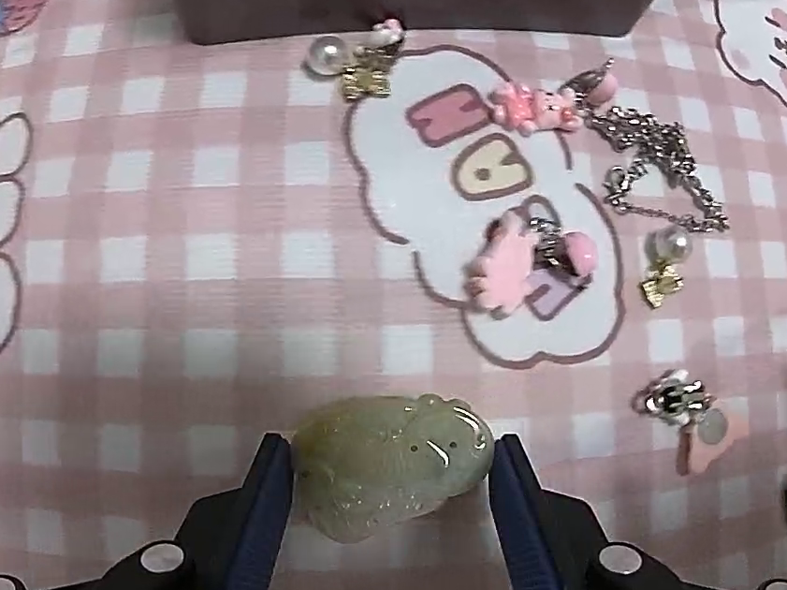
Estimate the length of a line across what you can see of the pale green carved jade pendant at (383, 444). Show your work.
Physical span ≈ 2.7 cm
Edge pixels: (364, 397), (413, 518)
Span in the image = √((413 − 364)² + (518 − 397)²) = 131 px
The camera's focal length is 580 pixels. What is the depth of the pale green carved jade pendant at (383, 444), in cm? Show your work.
Depth = focal length × physical span / span in the image = 580 × 2.7 / 131 = 12.0 cm
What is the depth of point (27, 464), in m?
0.12
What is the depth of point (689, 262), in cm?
15.1
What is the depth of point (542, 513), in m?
0.09
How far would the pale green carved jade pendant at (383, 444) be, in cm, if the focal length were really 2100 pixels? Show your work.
Depth = focal length × physical span / span in the image = 2100 × 2.7 / 131 = 43.3 cm
